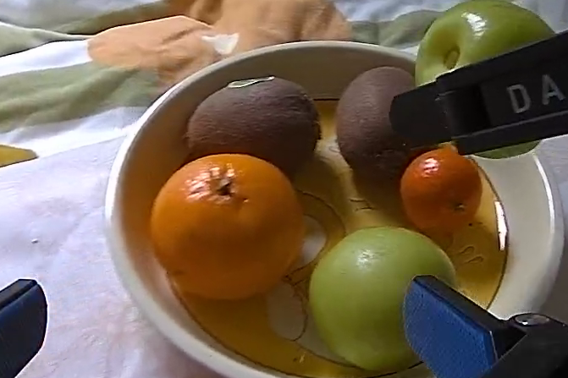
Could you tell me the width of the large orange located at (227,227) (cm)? 6.0 cm
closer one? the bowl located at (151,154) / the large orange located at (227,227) The large orange
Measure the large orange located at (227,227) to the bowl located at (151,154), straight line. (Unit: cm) 7.7 cm
